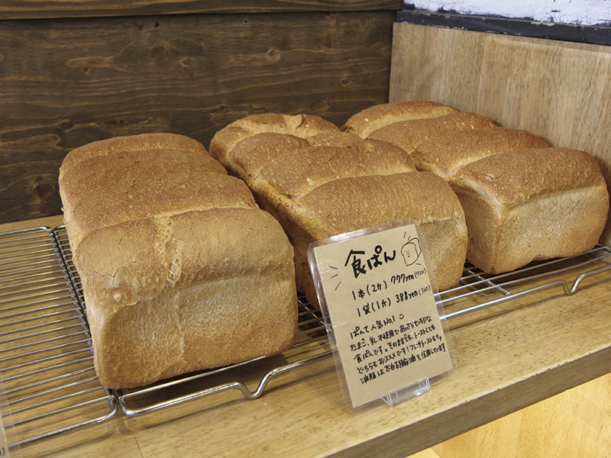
Tell me: the spot at (312, 372) or the spot at (577, 11), which is nearer the camera? the spot at (312, 372)
Q: distance between the clear plastic stand at pixel (381, 313) and the loaf of bread at pixel (350, 196) in cm? Straight line: 9.9 centimeters.
For this image, determine the depth of the loaf of bread at pixel (350, 196). I need it in cm. Depth: 53.7 centimeters.
How far apart are the spot at (588, 0) and the spot at (577, 11) in real space, point to point in cm? About 1.7 centimeters.
So is the clear plastic stand at pixel (381, 313) further from the camera than 26 centimeters, would you say? yes
Give me the range from the camera to the spot at (150, 194). I need it in cm. Maybe 51.9 centimeters.
